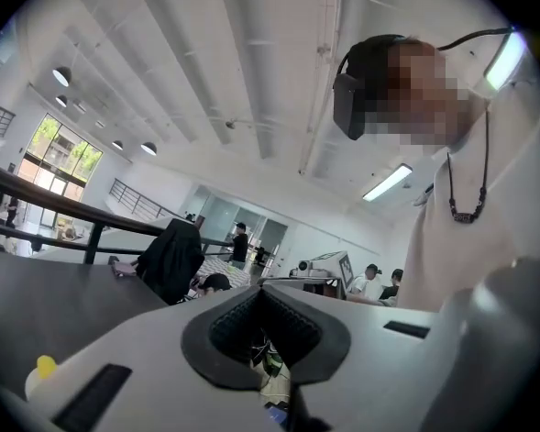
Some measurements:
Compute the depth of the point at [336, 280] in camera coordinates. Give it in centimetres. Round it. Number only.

24

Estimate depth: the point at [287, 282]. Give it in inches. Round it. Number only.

8

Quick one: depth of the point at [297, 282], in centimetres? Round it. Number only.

20

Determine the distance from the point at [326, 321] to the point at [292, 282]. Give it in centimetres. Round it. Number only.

15

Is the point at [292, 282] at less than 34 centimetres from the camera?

Yes.

